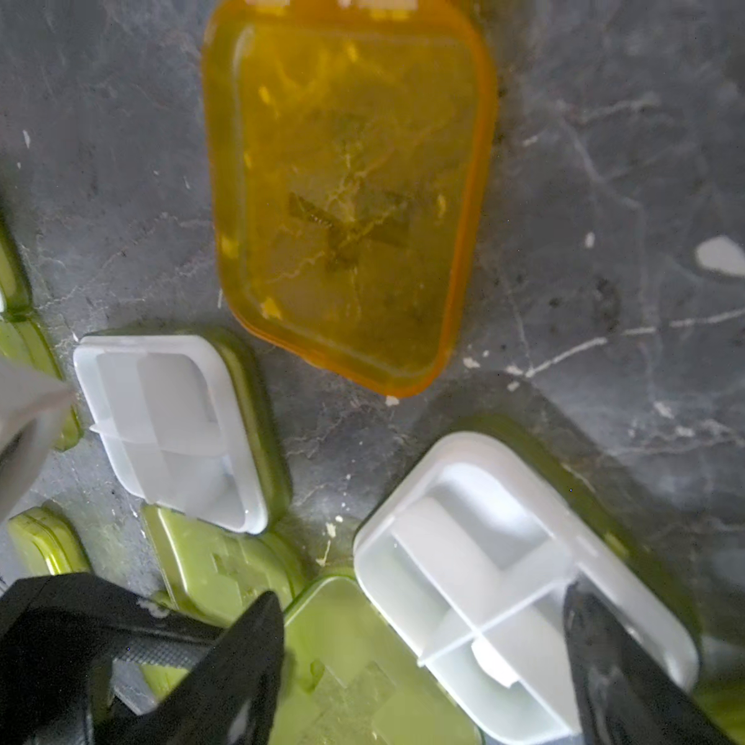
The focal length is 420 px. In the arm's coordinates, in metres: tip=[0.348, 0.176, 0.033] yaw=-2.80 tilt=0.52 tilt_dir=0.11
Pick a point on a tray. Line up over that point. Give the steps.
Tray: pixel (491, 568)
Where the gripper would land: (452, 584)
Gap right in the image ≈ 0.007 m
Gap up in the image ≈ 0.002 m
Image right, in the arm's axes = (cos(yaw), sin(yaw)) = (cos(-2.80), sin(-2.80)) = (-0.942, -0.335)
Image up, in the arm's axes = (-sin(yaw), cos(yaw)) = (0.335, -0.942)
Move = gap right * image right + gap up * image up = 0.007 * (-0.942, -0.335) + 0.002 * (0.335, -0.942) = (-0.006, -0.004) m
Goal = tip + move = (0.348, 0.176) + (-0.006, -0.004) = (0.342, 0.172) m
Distance to move = sqrt((-0.006)^2 + (-0.004)^2) = 0.007 m
Already lined up (within 0.02 m)? 0.007 < 0.02, so yes
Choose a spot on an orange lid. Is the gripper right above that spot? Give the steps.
Orange lid: pixel (347, 213)
Where the gripper would land: (452, 584)
Gap right in the image ≈ -0.035 m
Gap up in the image ≈ 0.079 m
Image right, in the arm's axes = (cos(yaw), sin(yaw)) = (cos(-2.80), sin(-2.80)) = (-0.942, -0.335)
Image up, in the arm's axes = (-sin(yaw), cos(yaw)) = (0.335, -0.942)
Move = gap right * image right + gap up * image up = -0.035 * (-0.942, -0.335) + 0.079 * (0.335, -0.942) = (0.059, -0.063) m
Goal = tip + move = (0.348, 0.176) + (0.059, -0.063) = (0.407, 0.113) m
Distance to move = sqrt(0.059^2 + (-0.063)^2) = 0.086 m
Lined up (within 0.02 m)? 0.086 >= 0.02, so no
